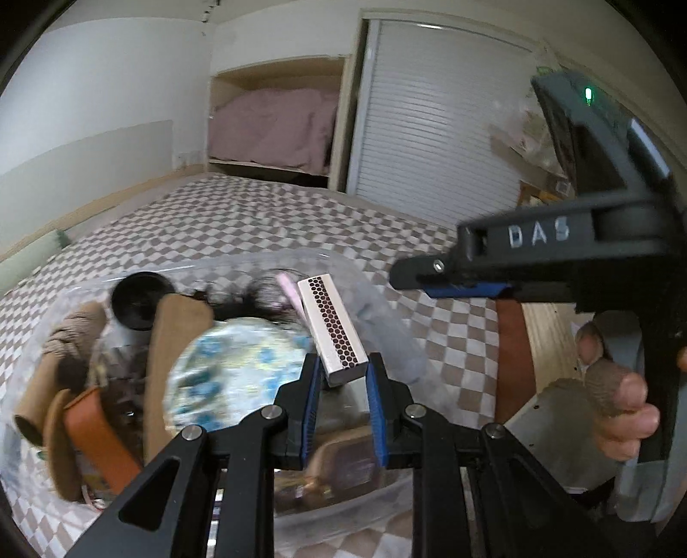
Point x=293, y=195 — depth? ~38.8 inches
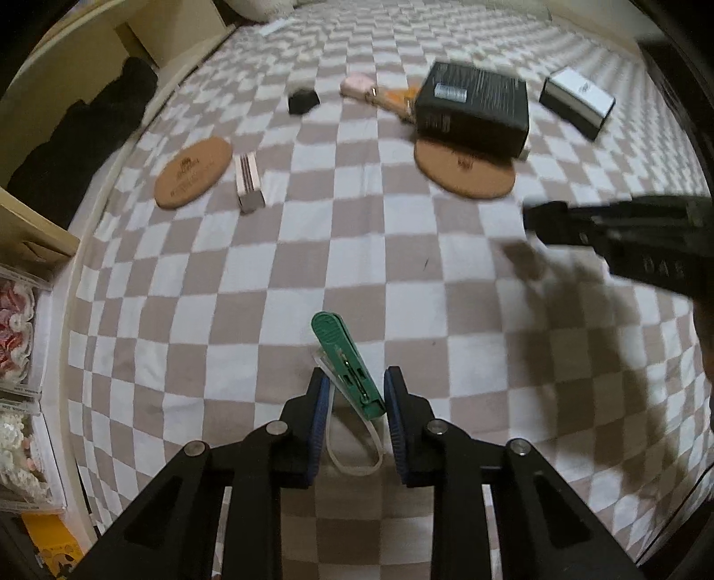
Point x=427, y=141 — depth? ~8.4 inches
